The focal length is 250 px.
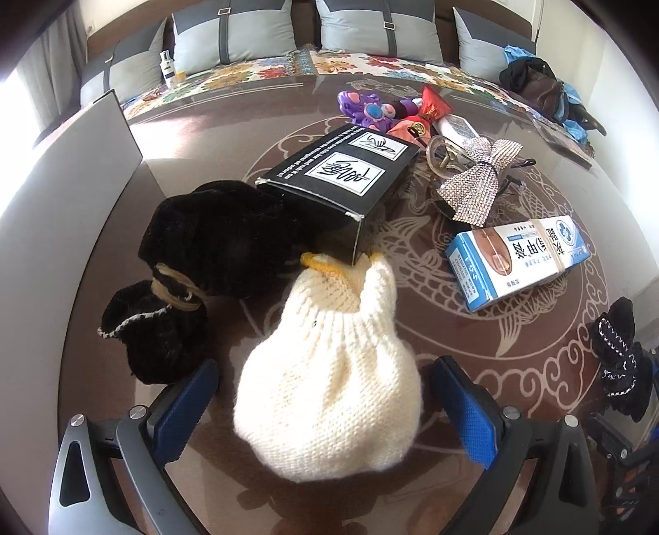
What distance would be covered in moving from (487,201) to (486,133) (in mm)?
237

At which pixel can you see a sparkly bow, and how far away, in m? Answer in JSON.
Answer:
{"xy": [474, 185], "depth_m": 0.120}

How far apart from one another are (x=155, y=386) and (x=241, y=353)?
0.183 feet

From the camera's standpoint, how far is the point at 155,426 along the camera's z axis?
58 mm

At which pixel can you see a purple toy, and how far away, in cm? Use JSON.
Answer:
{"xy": [363, 109], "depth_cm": 18.2}

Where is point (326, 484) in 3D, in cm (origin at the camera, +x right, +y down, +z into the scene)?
(0.2, 8.9, 8.8)

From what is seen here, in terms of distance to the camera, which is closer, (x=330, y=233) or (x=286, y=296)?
(x=330, y=233)

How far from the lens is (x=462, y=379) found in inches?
3.39

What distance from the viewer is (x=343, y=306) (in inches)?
3.75

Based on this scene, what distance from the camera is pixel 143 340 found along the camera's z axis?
8.3 centimetres

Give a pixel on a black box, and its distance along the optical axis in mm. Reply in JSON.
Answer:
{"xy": [342, 181], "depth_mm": 111}

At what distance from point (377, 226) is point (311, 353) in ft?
0.25

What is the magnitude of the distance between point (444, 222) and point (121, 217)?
26.6 cm

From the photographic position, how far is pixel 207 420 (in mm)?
101

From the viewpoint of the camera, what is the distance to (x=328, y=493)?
0.09 meters

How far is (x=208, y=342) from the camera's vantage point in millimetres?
120

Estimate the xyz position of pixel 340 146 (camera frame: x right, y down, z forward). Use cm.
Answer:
(1.0, -8.2, 13.3)

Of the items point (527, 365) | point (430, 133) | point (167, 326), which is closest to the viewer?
point (167, 326)

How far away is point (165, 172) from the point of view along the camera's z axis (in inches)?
7.68

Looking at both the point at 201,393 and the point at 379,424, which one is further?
the point at 201,393

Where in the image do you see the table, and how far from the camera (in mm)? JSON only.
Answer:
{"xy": [515, 329], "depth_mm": 120}

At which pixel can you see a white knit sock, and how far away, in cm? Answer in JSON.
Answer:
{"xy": [330, 395], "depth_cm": 6.9}
